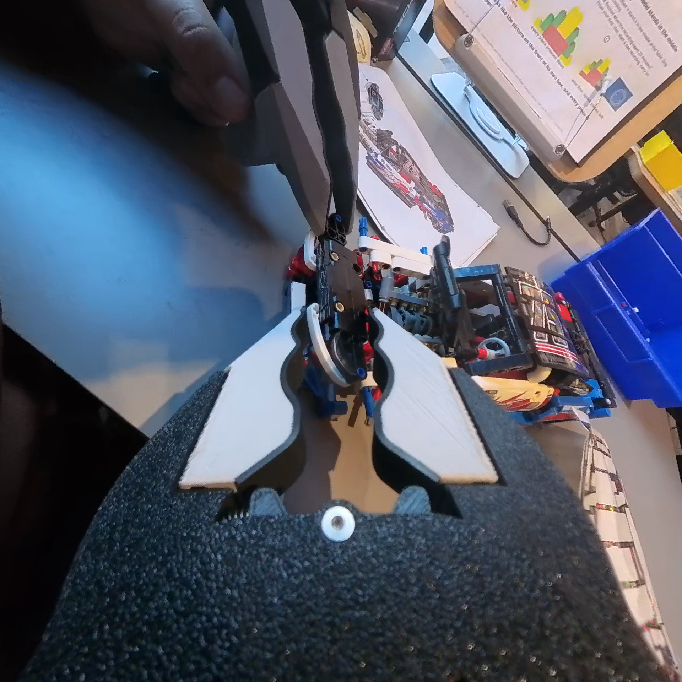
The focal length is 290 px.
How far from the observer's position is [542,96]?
15.44 inches

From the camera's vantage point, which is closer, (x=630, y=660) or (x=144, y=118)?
(x=630, y=660)

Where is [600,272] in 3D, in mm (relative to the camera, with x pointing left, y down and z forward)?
(-476, -125, 525)

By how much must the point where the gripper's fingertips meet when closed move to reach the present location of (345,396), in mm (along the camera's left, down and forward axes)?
(-3, 49, 25)

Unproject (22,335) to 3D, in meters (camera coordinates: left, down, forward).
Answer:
(0.131, -0.002, 0.118)

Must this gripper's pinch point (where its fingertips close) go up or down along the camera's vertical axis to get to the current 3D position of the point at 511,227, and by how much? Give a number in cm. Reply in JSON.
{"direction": "up", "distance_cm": 14.9}

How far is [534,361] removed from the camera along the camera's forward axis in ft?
0.58

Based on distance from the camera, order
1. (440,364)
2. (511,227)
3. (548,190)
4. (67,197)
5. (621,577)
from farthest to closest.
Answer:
1. (548,190)
2. (511,227)
3. (621,577)
4. (67,197)
5. (440,364)

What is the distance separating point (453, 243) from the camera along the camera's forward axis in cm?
31.2

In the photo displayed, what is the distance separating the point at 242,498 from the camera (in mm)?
63

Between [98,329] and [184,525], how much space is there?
0.12 m

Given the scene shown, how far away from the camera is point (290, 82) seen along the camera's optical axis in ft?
0.41

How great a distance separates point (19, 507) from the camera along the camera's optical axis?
0.344 feet

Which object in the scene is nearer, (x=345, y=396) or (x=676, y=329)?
(x=345, y=396)

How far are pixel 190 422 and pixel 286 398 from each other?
2.6 centimetres

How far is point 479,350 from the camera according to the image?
18.1 centimetres

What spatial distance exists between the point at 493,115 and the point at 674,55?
9.12 inches

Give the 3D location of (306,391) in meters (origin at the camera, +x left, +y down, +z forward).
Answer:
(0.021, 0.030, 0.169)

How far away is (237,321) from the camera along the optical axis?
0.16m

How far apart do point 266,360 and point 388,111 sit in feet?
1.22

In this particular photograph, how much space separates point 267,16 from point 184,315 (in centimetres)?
13.4

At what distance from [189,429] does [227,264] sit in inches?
4.96

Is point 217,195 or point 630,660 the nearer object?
point 630,660

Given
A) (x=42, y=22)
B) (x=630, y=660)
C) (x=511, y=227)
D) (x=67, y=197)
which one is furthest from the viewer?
(x=511, y=227)

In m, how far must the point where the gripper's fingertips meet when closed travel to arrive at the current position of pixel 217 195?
0.12

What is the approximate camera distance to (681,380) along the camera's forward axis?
367 mm

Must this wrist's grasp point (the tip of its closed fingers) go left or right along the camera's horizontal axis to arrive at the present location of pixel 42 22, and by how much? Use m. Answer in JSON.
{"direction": "left", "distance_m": 0.178}
